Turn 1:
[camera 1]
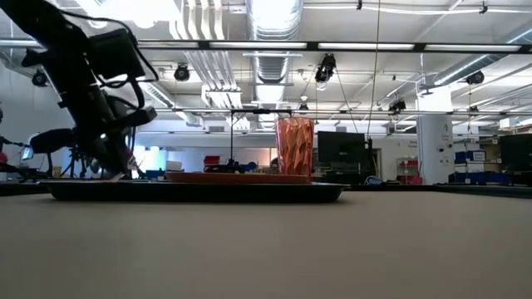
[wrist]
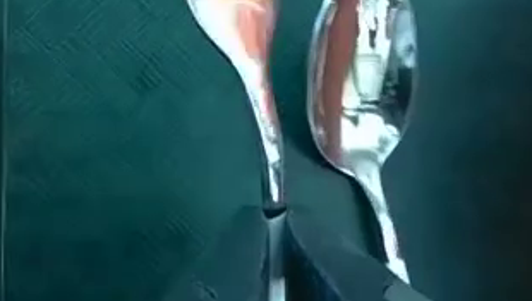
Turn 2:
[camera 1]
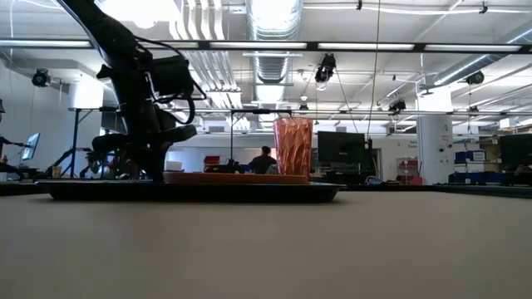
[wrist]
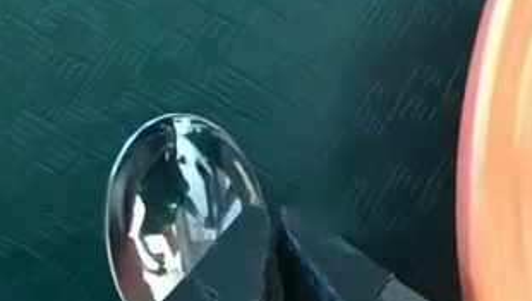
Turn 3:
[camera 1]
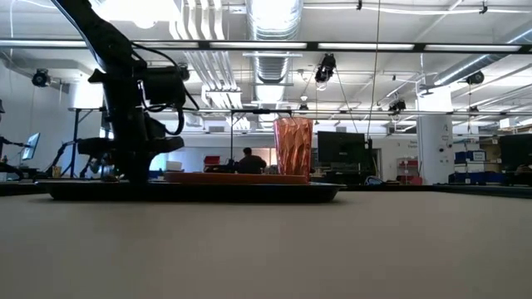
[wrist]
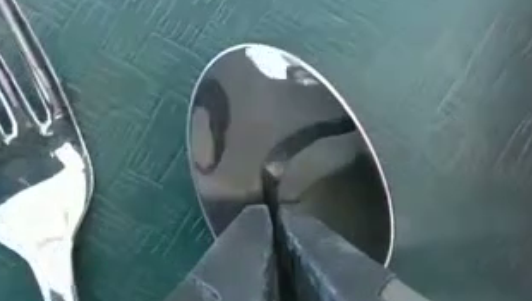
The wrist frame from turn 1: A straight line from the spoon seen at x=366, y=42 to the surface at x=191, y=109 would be 4.9 cm long.
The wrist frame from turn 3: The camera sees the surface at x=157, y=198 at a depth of 11.8 cm.
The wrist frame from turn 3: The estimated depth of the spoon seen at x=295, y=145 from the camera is 11.7 cm.
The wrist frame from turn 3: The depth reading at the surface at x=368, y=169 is 12.0 cm.
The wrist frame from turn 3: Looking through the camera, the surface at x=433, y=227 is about 12.4 cm away.
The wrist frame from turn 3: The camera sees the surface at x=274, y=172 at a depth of 11.6 cm.
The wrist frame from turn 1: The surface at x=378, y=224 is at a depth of 16.1 cm.
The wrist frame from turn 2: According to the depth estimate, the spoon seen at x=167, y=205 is 13.1 cm from the camera.
